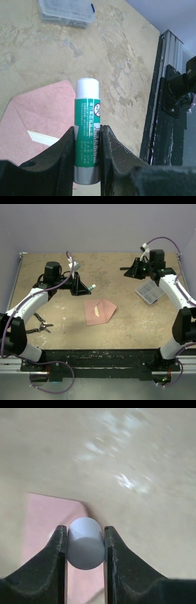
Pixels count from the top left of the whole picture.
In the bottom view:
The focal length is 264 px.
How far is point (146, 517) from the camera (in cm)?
33.1
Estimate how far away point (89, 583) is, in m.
0.378
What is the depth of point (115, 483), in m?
0.351
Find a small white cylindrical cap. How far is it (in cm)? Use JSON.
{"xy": [85, 543], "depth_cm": 13.3}
